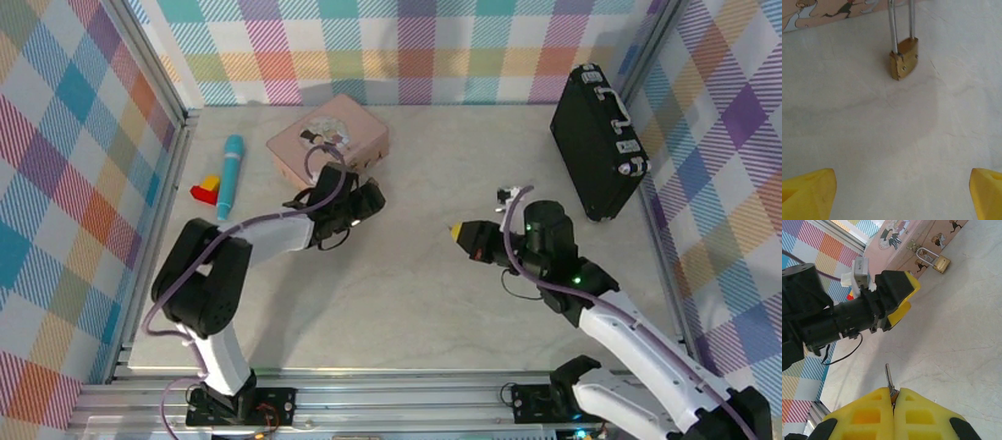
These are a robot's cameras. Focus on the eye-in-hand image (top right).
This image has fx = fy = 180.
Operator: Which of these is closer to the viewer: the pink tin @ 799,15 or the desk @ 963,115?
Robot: The pink tin
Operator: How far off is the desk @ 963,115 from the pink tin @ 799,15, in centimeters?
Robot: 17.9 centimeters
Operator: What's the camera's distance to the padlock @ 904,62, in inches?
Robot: 5.7 inches
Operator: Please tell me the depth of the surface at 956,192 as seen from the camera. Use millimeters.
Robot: 191 millimeters
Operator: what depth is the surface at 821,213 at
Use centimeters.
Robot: 7.9 centimeters
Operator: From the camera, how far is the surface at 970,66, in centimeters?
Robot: 21.7 centimeters
